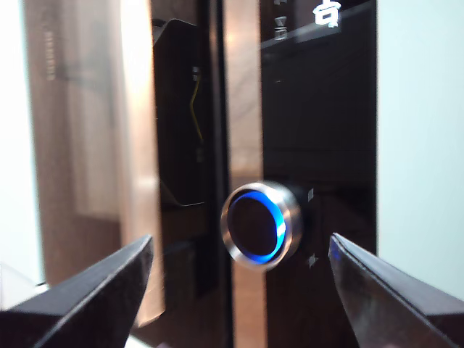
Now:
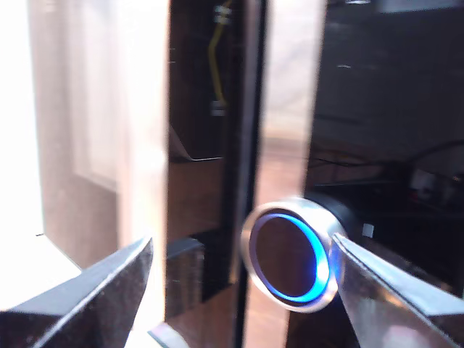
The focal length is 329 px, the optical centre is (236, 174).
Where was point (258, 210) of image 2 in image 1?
[231, 195]
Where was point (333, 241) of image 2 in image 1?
[283, 201]
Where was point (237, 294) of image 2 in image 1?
[225, 281]
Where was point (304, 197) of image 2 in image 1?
[263, 180]
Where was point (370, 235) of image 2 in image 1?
[312, 199]
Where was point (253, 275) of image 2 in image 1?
[232, 248]
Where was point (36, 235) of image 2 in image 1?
[38, 287]
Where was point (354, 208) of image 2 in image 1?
[299, 181]
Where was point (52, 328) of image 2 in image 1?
on the gripper
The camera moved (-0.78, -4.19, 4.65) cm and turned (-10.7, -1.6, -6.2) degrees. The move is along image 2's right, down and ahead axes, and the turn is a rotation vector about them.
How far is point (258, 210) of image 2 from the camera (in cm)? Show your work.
Same point in image 1: (231, 195)
Lens distortion: small
Corrected for the turn = (231, 195) rotated by (10.7, 1.6, 6.2) degrees = (241, 133)
Disparity in y = 133 - 210 = -77 px
Pixels from centre = 133 - 174 = -41 px
Depth = (focal length · move down - pixels from centre · move ahead) / disparity = (329 · (-4.19) - (-41) · 4.65) / (-77) = (-1378.51 - (-190.65)) / (-77) = -1187.86 / (-77) = 15.4 cm
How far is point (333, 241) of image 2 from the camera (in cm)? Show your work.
Same point in image 1: (283, 201)
Lens distortion: small
Corrected for the turn = (283, 201) rotated by (10.7, 1.6, 6.2) degrees = (293, 145)
Disparity in y = 145 - 241 = -96 px
Pixels from centre = 145 - 174 = -29 px
Depth = (focal length · move down - pixels from centre · move ahead) / disparity = (329 · (-4.19) - (-29) · 4.65) / (-96) = (-1378.51 - (-134.85)) / (-96) = -1243.66 / (-96) = 13.0 cm
